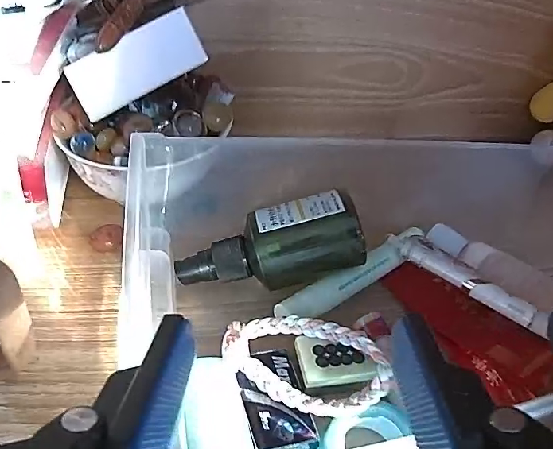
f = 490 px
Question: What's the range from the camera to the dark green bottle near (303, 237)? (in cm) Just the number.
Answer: 22.9

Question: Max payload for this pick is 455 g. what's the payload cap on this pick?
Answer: 455 g

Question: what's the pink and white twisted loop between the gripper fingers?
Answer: a braided cord loop

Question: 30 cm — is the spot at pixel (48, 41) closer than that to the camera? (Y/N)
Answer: Y

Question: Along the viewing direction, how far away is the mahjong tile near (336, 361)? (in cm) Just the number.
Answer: 20.6

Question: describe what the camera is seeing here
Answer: A gripper is over a clear plastic bin of small items on a wooden surface, with a bowl of beads or stones behind it.

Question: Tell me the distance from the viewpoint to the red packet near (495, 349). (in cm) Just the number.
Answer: 21.7

